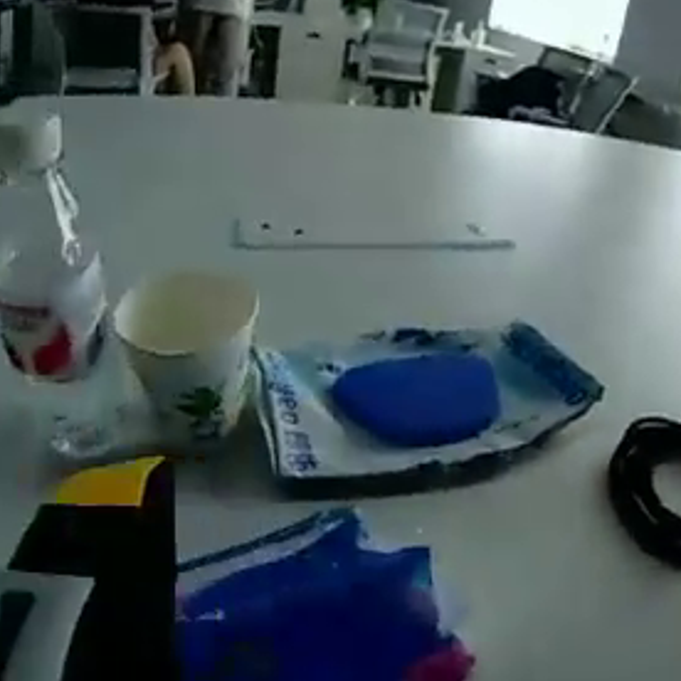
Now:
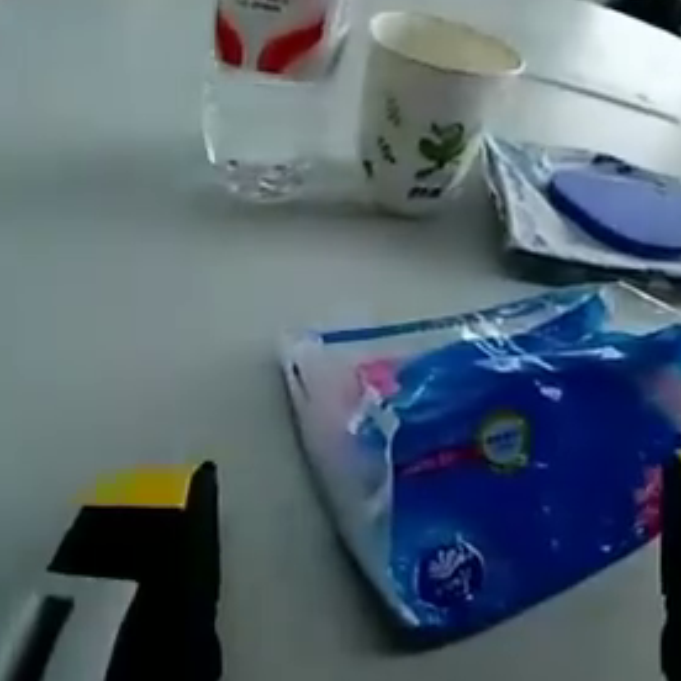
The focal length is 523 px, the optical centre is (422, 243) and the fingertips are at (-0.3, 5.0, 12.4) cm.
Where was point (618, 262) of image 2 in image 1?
[391, 465]
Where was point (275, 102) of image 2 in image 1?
[59, 394]
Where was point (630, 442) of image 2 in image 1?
[385, 644]
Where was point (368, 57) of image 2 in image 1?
[121, 341]
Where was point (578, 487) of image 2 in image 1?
out of view
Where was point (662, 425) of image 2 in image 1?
[419, 627]
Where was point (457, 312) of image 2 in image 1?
[234, 543]
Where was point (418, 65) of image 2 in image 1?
[148, 354]
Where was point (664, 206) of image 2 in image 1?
[463, 376]
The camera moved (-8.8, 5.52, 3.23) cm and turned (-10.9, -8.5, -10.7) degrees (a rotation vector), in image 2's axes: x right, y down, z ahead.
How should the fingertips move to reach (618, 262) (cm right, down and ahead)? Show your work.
Match in image 1: (391, 465)
Lens distortion: too large to triangulate
Estimated depth ≈ 24.8 cm
Right of the camera ≈ 9.7 cm
Down from the camera ≈ 1.0 cm
From the fingertips = (right, down, depth) − fingertips = (9.7, 1.0, 24.8) − (-0.3, 5.0, 12.4) = (10.0, -4.0, 12.4) cm
Would the fingertips close on that exact spot? no
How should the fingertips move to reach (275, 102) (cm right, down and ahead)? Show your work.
Match in image 1: (59, 394)
Lens distortion: too large to triangulate
Estimated depth ≈ 19.2 cm
Right of the camera ≈ -5.7 cm
Down from the camera ≈ -5.5 cm
From the fingertips = (right, down, depth) − fingertips = (-5.7, -5.5, 19.2) − (-0.3, 5.0, 12.4) = (-5.4, -10.5, 6.8) cm
Would the fingertips close on that exact spot? no
